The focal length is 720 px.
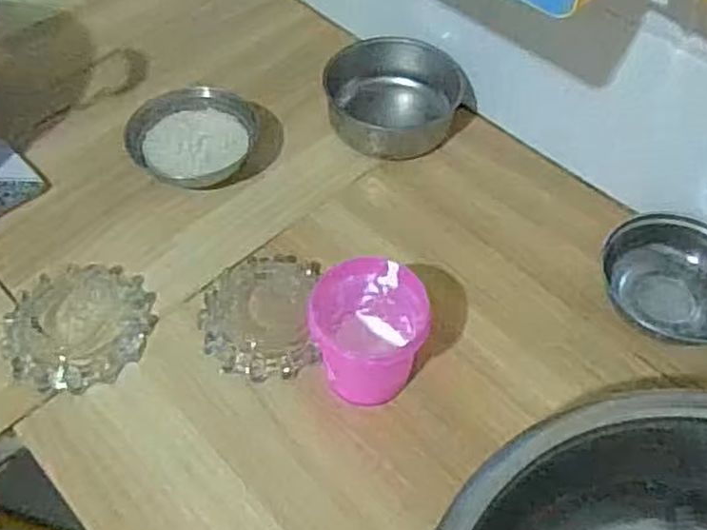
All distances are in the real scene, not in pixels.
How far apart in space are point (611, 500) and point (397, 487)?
0.535 feet

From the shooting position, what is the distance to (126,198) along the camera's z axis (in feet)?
2.540

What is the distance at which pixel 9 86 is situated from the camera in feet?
2.707

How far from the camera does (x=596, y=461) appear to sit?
542 millimetres

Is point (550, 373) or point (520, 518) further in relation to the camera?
point (550, 373)

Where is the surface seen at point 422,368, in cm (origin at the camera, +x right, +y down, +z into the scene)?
(6.2, 9.2, 63.9)

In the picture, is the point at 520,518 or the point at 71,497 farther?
the point at 71,497

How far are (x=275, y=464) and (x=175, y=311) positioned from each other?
17.8cm

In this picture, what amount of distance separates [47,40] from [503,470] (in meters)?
0.780

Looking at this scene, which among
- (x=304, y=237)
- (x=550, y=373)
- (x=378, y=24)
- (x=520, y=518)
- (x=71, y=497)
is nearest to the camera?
(x=520, y=518)

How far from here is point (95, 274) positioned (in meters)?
0.681

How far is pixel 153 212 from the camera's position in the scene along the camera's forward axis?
0.765 meters

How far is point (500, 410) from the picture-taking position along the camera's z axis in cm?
61.6

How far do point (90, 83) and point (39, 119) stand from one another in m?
0.082

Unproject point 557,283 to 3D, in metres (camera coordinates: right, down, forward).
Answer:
(0.197, 0.018, 0.694)

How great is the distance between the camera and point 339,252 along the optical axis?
27.59 inches

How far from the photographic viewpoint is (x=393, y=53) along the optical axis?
800mm

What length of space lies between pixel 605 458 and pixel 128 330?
42.1 centimetres

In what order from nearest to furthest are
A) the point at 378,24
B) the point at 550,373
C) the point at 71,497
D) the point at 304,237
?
the point at 71,497 < the point at 550,373 < the point at 304,237 < the point at 378,24

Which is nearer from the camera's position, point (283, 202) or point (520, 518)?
point (520, 518)

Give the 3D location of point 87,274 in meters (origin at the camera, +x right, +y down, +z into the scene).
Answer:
(-0.253, 0.009, 0.680)

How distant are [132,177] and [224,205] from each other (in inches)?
4.41

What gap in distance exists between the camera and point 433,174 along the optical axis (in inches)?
30.55
